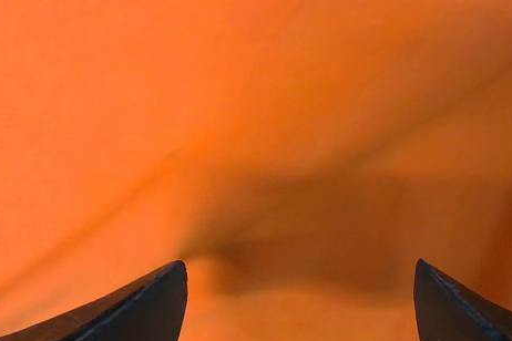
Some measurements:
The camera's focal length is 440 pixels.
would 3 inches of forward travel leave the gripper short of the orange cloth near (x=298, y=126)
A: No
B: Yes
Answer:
A
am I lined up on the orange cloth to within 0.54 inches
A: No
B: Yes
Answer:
A
